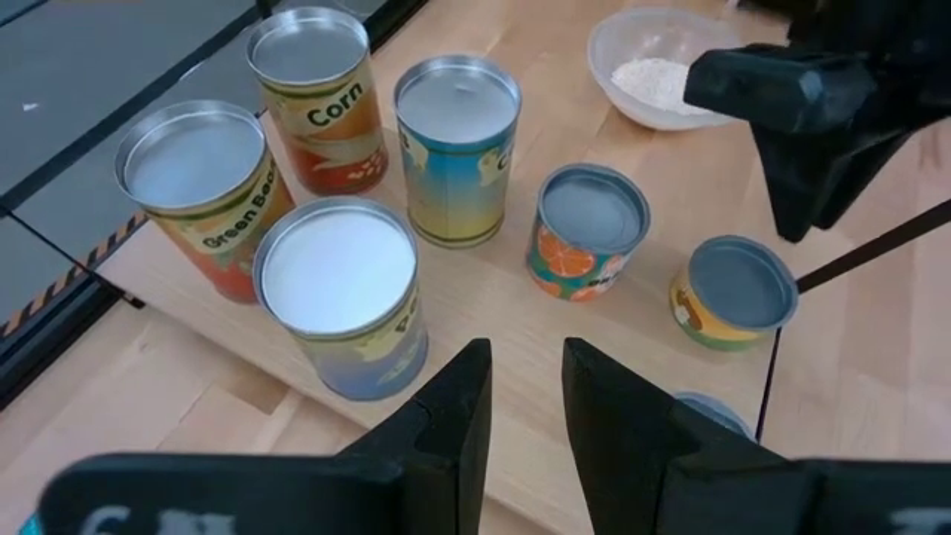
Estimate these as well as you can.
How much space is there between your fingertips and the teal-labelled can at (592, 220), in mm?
Approximately 188 mm

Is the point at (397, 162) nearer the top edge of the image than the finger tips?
Yes

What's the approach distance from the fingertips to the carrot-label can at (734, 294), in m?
Approximately 0.171 m

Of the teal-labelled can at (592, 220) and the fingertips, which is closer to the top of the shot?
The teal-labelled can at (592, 220)

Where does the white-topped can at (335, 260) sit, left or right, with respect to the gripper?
Left

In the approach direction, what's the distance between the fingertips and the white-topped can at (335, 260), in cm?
Approximately 9.8 cm

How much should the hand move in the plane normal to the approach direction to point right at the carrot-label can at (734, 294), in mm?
Right 143 mm and down 56 mm

